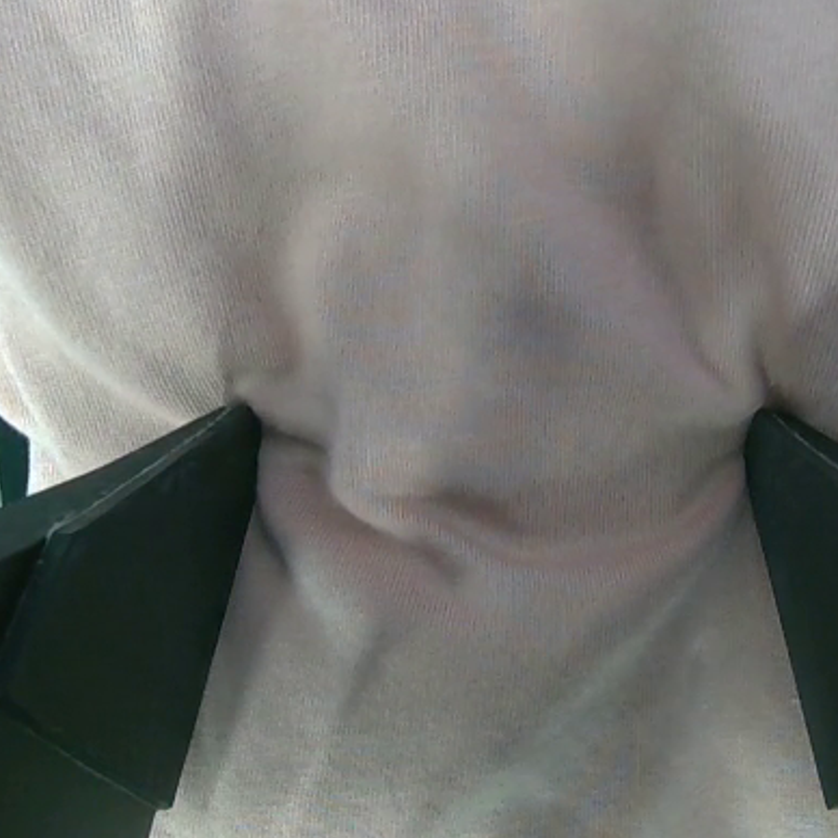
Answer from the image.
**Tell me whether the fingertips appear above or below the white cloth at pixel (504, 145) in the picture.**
below

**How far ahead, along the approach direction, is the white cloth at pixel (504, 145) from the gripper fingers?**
1.8 cm

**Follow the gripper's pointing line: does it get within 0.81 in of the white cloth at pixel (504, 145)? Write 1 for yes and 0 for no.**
0

